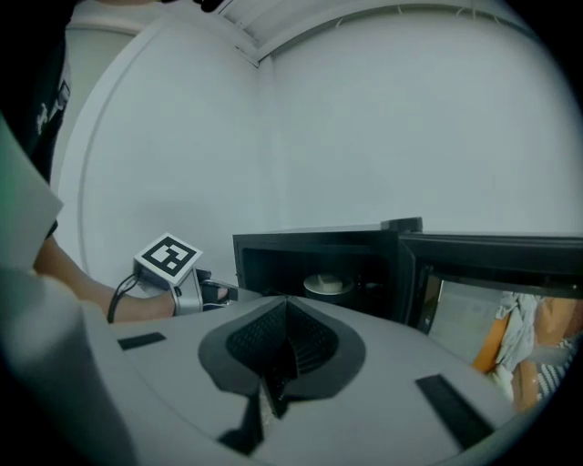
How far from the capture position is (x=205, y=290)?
0.498 ft

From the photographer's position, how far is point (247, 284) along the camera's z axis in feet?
1.118

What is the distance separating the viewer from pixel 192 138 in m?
0.513

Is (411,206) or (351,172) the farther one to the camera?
(351,172)

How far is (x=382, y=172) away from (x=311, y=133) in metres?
0.452

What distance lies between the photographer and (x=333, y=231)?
204 millimetres

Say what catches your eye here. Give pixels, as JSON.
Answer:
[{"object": "white dish", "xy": [328, 284]}]

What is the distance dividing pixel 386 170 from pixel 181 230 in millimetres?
937

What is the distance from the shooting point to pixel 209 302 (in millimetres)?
150

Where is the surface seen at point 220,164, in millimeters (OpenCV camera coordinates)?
(-372, -361, 643)

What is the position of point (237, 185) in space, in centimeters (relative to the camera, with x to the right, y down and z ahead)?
(-30.3, -26.5, 72.7)

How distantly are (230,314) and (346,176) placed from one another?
70.0 cm

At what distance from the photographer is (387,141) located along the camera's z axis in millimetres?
490

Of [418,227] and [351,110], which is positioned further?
[351,110]

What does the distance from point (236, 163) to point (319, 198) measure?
51.6 centimetres

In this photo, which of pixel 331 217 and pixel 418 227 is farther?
pixel 331 217

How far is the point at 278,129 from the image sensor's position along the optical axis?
0.802m

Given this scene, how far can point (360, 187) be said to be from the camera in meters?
0.583
